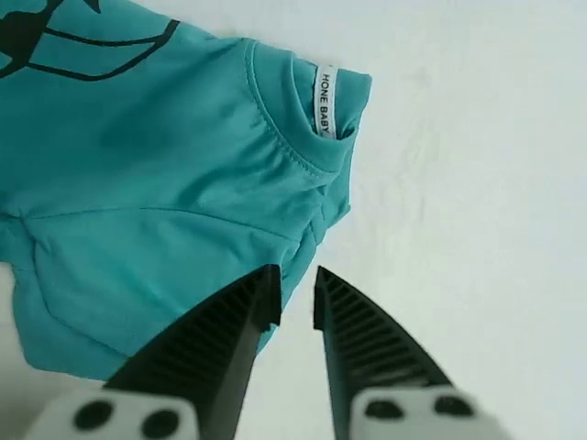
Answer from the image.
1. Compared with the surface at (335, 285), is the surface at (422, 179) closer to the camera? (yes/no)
no
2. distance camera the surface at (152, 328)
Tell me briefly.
23.0 cm from the camera.
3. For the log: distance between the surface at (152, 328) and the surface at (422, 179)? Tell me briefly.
Around 17.4 cm.
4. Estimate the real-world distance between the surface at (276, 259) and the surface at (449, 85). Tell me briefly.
About 13.9 cm, straight-line.
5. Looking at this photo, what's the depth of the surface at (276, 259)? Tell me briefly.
About 23.1 cm.
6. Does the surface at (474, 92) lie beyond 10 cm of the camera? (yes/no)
yes
